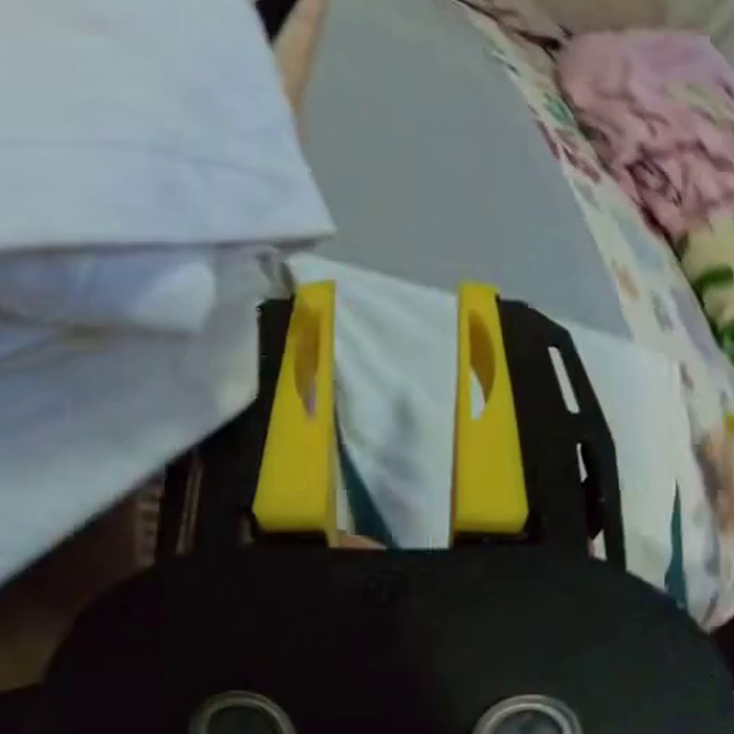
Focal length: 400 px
**Distance of point 641,14 from the lens, in cm?**
The camera is 136.1 centimetres from point 641,14.

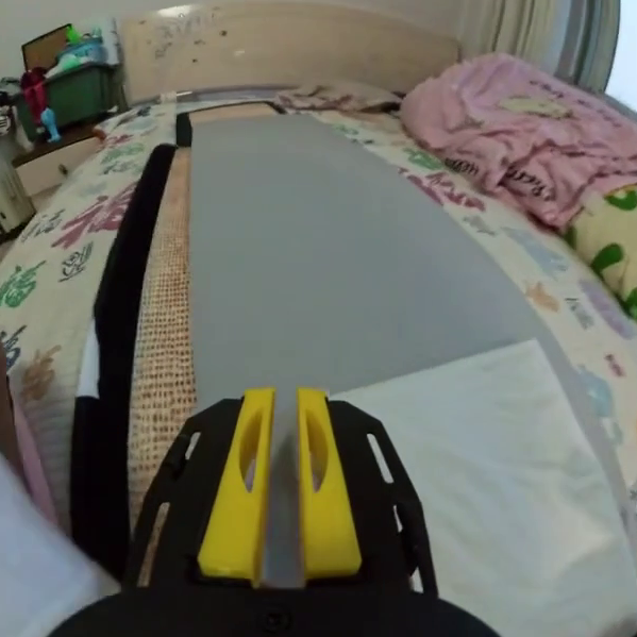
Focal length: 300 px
**Distance of point 99,147 from the lens, in cm?**
The camera is 103.6 centimetres from point 99,147.

